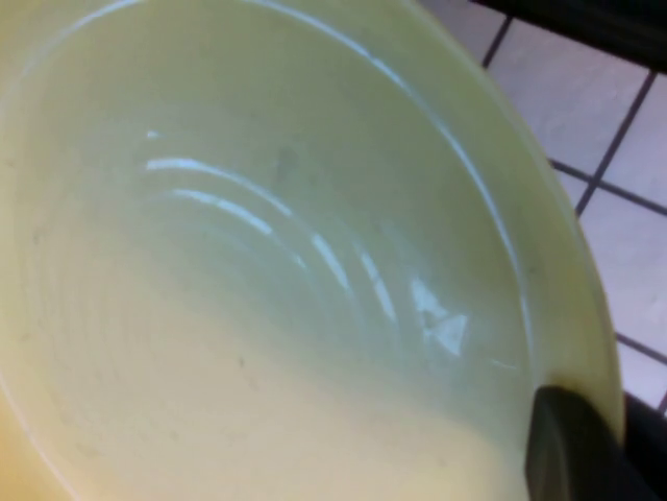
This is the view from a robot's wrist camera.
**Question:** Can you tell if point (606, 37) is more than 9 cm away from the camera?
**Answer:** Yes

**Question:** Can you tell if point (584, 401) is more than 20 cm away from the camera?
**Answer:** No

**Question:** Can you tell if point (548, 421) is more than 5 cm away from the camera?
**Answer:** Yes

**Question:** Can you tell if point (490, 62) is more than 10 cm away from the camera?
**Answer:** Yes

